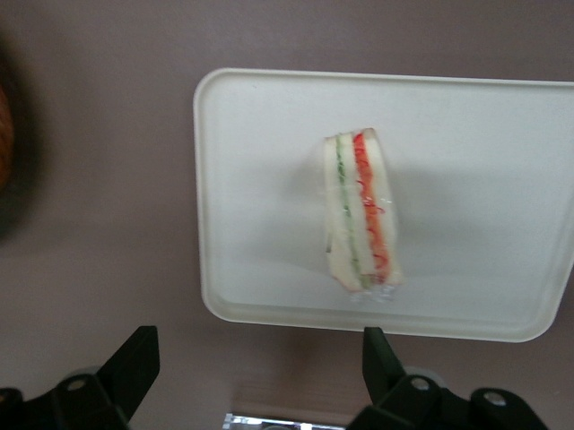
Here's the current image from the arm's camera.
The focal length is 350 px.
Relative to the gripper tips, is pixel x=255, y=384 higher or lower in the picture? lower
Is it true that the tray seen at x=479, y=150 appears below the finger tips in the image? no
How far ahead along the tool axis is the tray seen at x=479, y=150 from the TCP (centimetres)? approx. 17.7 cm
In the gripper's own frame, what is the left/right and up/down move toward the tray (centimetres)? 19.1 cm right, 9.0 cm up
